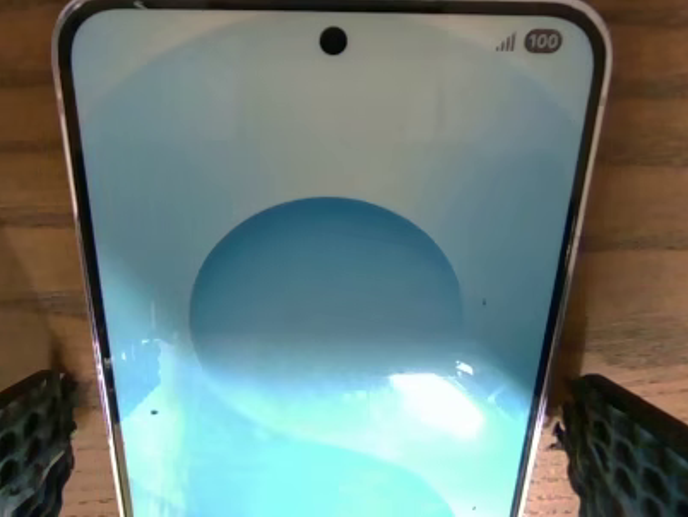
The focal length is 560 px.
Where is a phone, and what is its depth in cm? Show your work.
Position in the image: (332, 139)
Edge pixels: (81, 252), (574, 252)
Span in the image = 574 - 81 = 493 px
Real span ~ 7.2 cm
Distance from the camera = focal length * real span / span in the image = 560 * 7.2 / 493 = 8.2 cm
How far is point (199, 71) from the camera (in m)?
0.072
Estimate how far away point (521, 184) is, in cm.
7.8
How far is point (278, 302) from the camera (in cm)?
8.3
